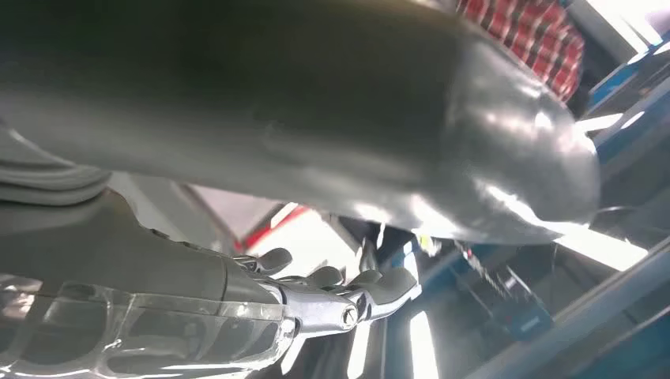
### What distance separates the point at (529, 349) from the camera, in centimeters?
205.8 centimeters.

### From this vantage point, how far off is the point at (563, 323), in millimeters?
2008 millimeters.

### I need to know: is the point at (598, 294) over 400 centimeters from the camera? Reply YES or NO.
NO.

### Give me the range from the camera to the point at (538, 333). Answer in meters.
2.045 meters.

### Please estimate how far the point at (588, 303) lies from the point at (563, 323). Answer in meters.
0.181 meters.

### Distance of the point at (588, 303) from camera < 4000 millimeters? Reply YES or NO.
YES.

